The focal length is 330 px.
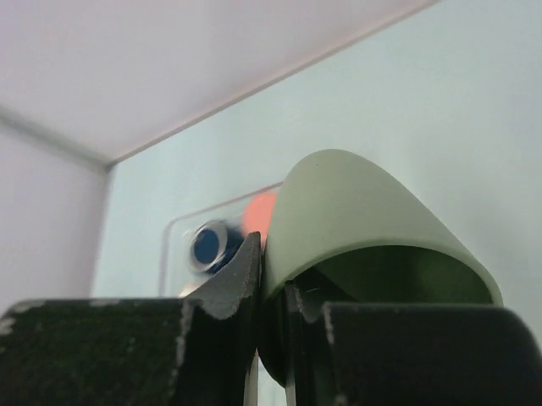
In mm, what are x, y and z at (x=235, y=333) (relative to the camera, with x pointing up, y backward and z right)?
(-24, -60, -7)

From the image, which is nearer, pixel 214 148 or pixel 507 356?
pixel 507 356

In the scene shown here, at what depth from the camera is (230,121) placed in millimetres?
691

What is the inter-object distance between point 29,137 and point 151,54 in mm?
437

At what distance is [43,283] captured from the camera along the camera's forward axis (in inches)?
30.74

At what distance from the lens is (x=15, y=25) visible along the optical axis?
569mm

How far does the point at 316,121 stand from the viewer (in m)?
0.567

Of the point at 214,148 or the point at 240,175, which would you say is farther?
the point at 214,148

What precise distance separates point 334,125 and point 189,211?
0.330m

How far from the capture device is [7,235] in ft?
2.420

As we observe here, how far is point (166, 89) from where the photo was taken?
72.2 cm

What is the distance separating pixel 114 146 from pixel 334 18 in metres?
0.664

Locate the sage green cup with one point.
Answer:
[364,212]

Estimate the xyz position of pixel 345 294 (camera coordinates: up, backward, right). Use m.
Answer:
(-0.023, -0.084, 0.018)

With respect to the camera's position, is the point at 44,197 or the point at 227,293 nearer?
the point at 227,293

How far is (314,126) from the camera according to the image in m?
0.564

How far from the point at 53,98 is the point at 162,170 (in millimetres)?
283

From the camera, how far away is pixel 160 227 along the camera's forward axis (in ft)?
2.305
